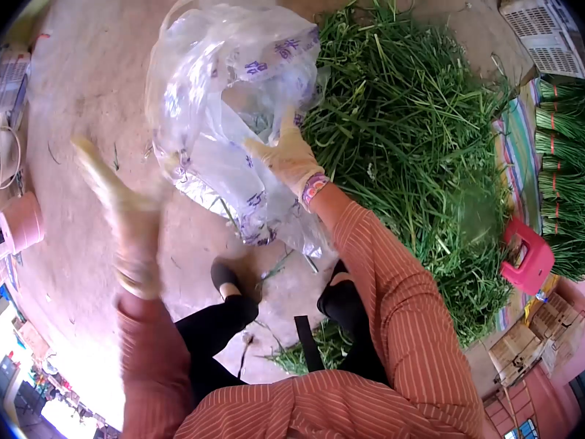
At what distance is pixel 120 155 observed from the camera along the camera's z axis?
57.9cm

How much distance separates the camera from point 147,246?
187mm

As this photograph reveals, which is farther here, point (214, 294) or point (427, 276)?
point (214, 294)

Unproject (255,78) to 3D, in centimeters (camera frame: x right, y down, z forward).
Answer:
(-6.7, -24.8, 33.7)

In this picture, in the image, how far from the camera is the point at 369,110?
46.8cm

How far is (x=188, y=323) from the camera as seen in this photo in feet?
1.504

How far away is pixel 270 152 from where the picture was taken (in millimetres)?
315

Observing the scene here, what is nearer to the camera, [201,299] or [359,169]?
[359,169]

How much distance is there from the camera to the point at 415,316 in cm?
20.5

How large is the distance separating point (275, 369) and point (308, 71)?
1151 mm

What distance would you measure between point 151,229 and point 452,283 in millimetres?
968

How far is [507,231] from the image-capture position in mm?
580

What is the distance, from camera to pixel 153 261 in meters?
0.198

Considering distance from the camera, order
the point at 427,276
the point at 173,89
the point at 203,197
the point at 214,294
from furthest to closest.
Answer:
the point at 214,294 > the point at 203,197 > the point at 427,276 > the point at 173,89

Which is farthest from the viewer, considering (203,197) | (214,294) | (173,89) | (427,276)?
(214,294)

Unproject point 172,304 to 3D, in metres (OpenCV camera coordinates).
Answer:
(-0.501, 0.352, 0.787)

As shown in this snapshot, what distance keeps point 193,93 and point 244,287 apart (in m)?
0.620

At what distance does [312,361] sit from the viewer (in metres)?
0.350

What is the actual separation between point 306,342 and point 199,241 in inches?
18.93

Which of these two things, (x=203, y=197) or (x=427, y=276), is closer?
(x=427, y=276)

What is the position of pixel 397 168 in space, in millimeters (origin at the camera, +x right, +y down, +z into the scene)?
(278, -138, 541)

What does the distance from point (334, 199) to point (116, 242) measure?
26.9 cm

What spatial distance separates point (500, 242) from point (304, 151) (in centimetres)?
85.9
